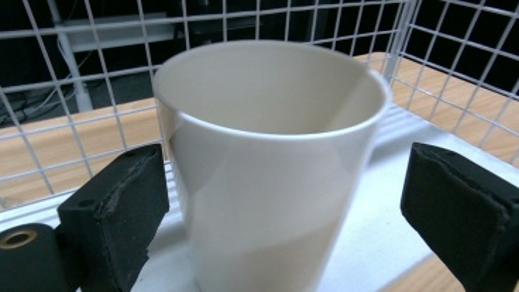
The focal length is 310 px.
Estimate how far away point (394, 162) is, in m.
0.238
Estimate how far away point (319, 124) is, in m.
0.133
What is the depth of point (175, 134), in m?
0.087
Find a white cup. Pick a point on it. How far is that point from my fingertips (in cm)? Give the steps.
Where the fingertips would meet: pixel (278, 156), depth: about 10.8 cm
White cup: pixel (272, 106), depth: about 13.9 cm
Ahead = object depth - fingertip depth = 13.9 - 10.8 = 3.1 cm
Right of the fingertips: about -0.1 cm
Down from the fingertips: about -2.4 cm
Straight-line distance = sqrt(ahead^2 + right^2 + down^2) = sqrt(3.1^2 + (-0.1)^2 + (-2.4)^2) = 3.9 cm
